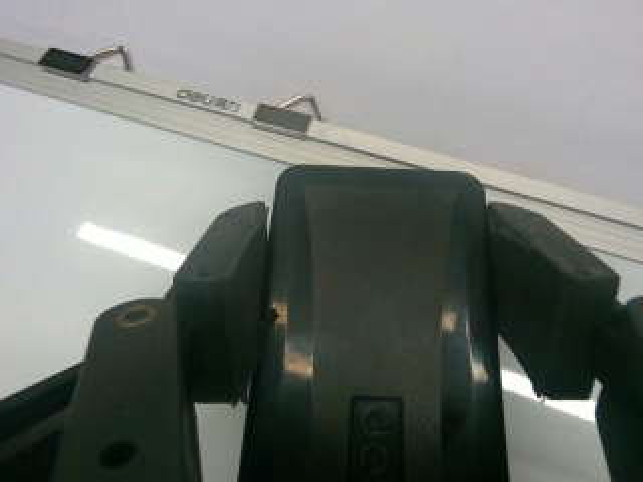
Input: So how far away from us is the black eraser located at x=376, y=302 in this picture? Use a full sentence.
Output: The black eraser located at x=376, y=302 sits 0.081 m from the camera.
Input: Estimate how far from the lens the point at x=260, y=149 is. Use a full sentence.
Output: Judging by eye, the point at x=260, y=149 is 0.140 m from the camera.
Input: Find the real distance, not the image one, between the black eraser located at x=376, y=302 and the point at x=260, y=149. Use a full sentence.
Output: As the crow flies, the black eraser located at x=376, y=302 to the point at x=260, y=149 is 0.077 m.
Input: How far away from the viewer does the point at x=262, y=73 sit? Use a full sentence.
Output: Along the camera's viewing axis, the point at x=262, y=73 is 0.166 m out.
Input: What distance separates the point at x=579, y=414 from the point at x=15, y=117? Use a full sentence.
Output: Going straight from the point at x=579, y=414 to the point at x=15, y=117 covers 0.194 m.
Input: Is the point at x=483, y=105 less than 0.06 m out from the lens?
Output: No.
